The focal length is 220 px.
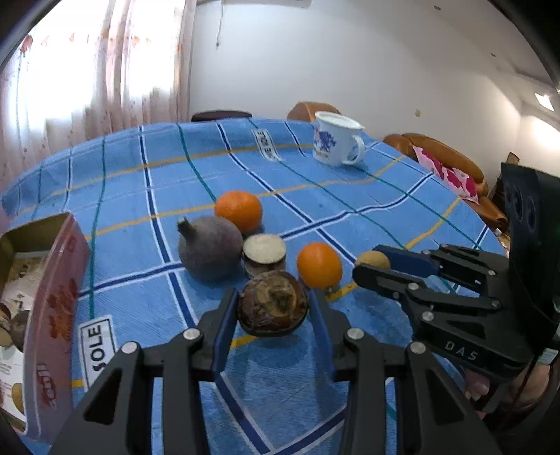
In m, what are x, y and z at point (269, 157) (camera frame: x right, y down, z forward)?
(-0.008, -0.157, 0.392)

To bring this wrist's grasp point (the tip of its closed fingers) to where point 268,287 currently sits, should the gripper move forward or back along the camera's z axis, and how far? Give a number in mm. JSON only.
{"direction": "back", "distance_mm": 21}

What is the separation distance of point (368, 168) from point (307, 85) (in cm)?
220.9

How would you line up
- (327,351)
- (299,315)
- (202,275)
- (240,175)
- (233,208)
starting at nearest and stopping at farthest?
1. (327,351)
2. (299,315)
3. (202,275)
4. (233,208)
5. (240,175)

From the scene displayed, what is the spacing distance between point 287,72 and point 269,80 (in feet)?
0.723

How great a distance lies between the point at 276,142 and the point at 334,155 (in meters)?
0.120

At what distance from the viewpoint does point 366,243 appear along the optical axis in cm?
21.7

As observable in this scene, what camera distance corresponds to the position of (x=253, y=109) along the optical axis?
2117 mm

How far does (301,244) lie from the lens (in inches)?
8.21

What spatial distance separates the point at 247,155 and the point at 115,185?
23.9cm

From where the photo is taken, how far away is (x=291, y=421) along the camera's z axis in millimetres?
87

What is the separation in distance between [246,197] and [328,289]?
0.369 ft

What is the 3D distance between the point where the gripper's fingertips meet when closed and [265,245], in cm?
4.4

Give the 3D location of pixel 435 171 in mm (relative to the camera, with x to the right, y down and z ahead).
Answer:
(1642, -689, 1637)

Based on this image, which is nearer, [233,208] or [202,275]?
[202,275]

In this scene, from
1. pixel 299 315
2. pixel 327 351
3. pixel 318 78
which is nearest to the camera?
pixel 327 351

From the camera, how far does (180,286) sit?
153mm

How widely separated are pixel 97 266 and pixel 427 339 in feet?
0.834

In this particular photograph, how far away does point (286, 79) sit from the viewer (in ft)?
6.207

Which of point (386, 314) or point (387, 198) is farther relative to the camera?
point (387, 198)

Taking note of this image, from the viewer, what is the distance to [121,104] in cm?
96.3

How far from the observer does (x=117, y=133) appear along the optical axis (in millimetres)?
291

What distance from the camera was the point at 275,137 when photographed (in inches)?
16.21

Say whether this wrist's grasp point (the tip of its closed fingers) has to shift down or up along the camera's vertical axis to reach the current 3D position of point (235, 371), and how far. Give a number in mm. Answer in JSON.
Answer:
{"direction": "down", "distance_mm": 45}

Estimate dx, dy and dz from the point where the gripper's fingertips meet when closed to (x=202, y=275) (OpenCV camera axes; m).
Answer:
(-0.051, -0.009, 0.017)

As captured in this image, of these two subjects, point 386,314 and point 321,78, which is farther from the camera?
point 321,78

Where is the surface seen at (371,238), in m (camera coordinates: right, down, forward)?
(0.109, -0.001, 0.223)
